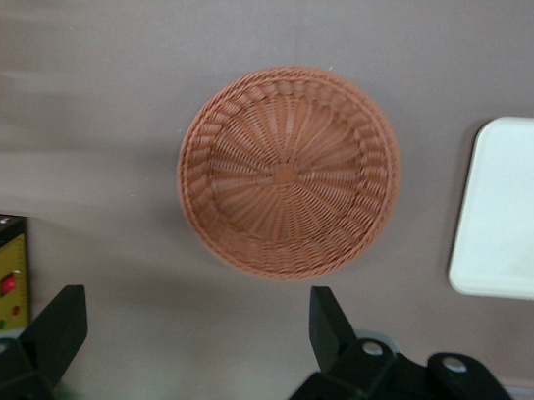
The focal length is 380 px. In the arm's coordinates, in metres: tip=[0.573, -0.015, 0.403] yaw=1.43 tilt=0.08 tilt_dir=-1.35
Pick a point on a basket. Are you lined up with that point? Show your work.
Basket: pixel (291, 160)
Going straight down, the gripper lands at: (239, 154)
Gap right in the picture ≈ 0.073 m
Gap up in the picture ≈ -0.009 m
Picture right, in the arm's axes = (cos(yaw), sin(yaw)) = (cos(1.43), sin(1.43)) = (0.140, 0.990)
Picture up, in the arm's axes = (-sin(yaw), cos(yaw)) = (-0.990, 0.140)
Move = gap right × picture right + gap up × picture up = 0.073 × (0.140, 0.990) + (-0.009) × (-0.990, 0.140) = (0.019, 0.071) m
Target = tip + move = (0.573, -0.015) + (0.019, 0.071) = (0.592, 0.056) m
Length of the move = √(0.019² + 0.071²) = 0.073 m
Lined up (within 0.02 m)? 0.073 ≥ 0.02, so no
